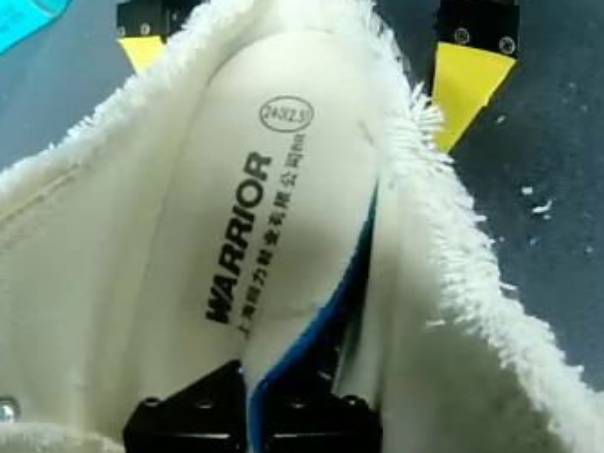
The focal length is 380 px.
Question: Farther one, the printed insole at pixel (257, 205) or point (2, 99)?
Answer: point (2, 99)

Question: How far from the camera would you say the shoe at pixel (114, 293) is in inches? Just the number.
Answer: 3.3

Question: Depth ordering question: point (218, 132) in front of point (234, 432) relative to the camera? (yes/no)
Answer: No.

